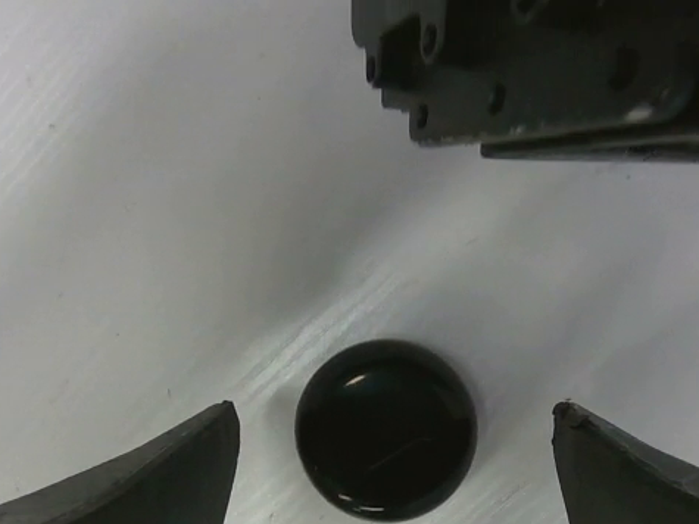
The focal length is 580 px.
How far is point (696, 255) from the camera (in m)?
0.157
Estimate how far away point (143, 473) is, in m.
0.096
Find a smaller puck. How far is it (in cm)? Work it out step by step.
Location: (387, 417)
Edge pixels: (296, 430), (476, 430)
Apparent span = 476 − 296 = 180 px
Actual span ≈ 4.7 cm
Depth = focal length × actual span / apparent span = 580 × 4.7 / 180 = 15.1 cm
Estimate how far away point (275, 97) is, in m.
0.163
